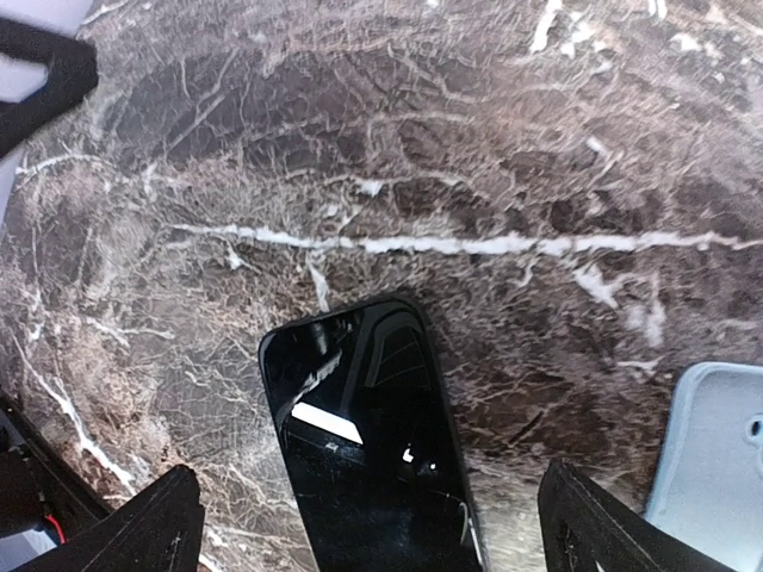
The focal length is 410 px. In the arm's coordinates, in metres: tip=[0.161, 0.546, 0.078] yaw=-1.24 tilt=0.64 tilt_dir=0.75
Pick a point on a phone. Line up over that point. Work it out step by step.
Phone: pixel (351, 375)
Going straight down, the gripper lands at: (411, 446)
Gap right in the image: about -0.024 m
Gap up in the image: about 0.026 m
Image right, in the arm's axes = (cos(yaw), sin(yaw)) = (cos(-1.24), sin(-1.24)) = (0.325, -0.946)
Image up, in the arm's axes = (-sin(yaw), cos(yaw)) = (0.946, 0.325)
Move = gap right * image right + gap up * image up = -0.024 * (0.325, -0.946) + 0.026 * (0.946, 0.325) = (0.017, 0.031) m
Target = tip + move = (0.161, 0.546) + (0.017, 0.031) = (0.178, 0.577) m
Length of the move = sqrt(0.017^2 + 0.031^2) = 0.035 m
Lined up before moving (within 0.02 m)? 0.035 >= 0.02, so no
